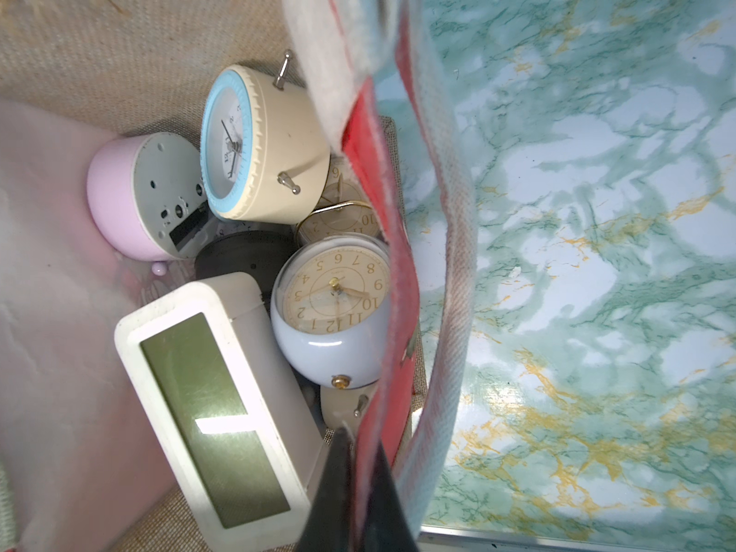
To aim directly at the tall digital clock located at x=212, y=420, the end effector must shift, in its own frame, down.
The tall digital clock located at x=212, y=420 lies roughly 97 millimetres from the fingertips.
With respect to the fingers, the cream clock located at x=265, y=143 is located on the left.
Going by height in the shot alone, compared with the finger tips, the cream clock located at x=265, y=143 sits higher.
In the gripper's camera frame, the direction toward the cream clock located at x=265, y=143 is up.
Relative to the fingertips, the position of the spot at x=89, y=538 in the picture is lower.
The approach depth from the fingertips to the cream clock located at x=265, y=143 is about 113 millimetres.
